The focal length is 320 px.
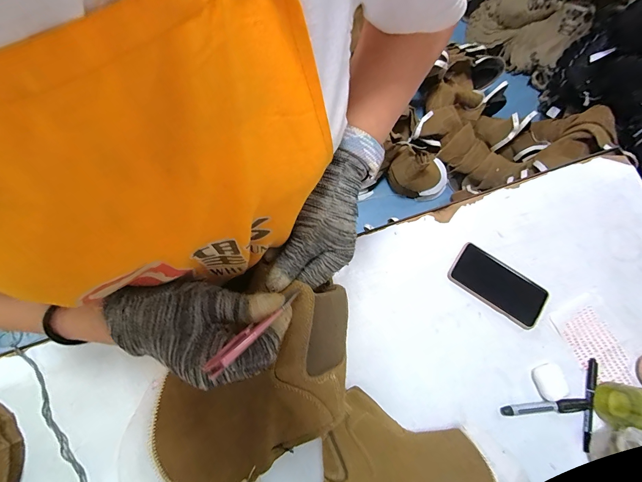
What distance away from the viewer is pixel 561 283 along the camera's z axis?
56.1 cm

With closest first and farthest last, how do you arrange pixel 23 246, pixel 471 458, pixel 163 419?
pixel 23 246 → pixel 163 419 → pixel 471 458

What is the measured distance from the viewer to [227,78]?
0.15 metres

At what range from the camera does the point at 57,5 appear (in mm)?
110

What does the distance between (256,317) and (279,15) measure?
19.3cm

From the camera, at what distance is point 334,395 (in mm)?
303

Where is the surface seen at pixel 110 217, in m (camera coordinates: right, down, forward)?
(-0.115, -0.013, 0.174)

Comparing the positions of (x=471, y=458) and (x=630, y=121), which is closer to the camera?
(x=471, y=458)

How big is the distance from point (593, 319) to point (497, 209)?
24.7 cm

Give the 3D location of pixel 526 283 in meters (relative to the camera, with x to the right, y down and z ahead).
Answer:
(0.364, 0.075, 0.564)

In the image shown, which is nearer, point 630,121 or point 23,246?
point 23,246

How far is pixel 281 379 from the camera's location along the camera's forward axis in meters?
0.30

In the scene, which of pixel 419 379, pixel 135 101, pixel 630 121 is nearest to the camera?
pixel 135 101

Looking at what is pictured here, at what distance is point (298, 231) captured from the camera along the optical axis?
272 millimetres

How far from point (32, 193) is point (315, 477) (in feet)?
1.78

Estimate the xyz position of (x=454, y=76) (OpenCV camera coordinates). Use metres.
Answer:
(0.622, -0.763, 1.482)

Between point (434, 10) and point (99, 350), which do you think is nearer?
point (434, 10)

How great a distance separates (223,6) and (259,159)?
7.3 centimetres

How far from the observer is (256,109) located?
0.553 feet

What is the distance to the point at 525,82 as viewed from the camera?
1702mm

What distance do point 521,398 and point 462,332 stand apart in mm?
136

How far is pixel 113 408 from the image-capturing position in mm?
516

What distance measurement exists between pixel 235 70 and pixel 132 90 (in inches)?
1.82
